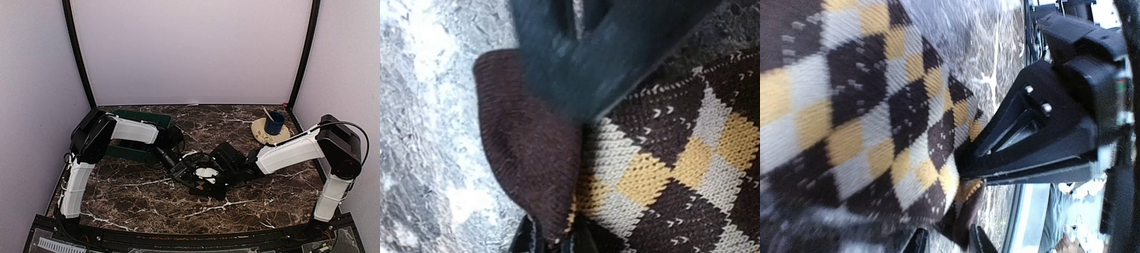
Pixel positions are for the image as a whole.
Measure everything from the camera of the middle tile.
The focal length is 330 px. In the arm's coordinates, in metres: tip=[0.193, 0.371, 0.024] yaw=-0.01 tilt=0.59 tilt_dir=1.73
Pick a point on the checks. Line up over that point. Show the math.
Checks: pixel (730, 163)
Going straight down, the gripper lands at: (559, 215)
Error right in the picture ≈ 0.048 m
Error up in the picture ≈ 0.018 m
Picture right, in the arm's axes = (cos(yaw), sin(yaw)) = (cos(-0.01), sin(-0.01)) = (1.000, -0.010)
Picture up, in the arm's axes = (-sin(yaw), cos(yaw)) = (0.010, 1.000)
Move = error right * picture right + error up * picture up = 0.048 * (1.000, -0.010) + 0.018 * (0.010, 1.000) = (0.048, 0.018) m
Goal = tip + move = (0.193, 0.371) + (0.048, 0.018) = (0.241, 0.389) m
Length of the move = sqrt(0.048^2 + 0.018^2) = 0.051 m
Lined up to begin with (within 0.02 m)? 0.051 >= 0.02, so no
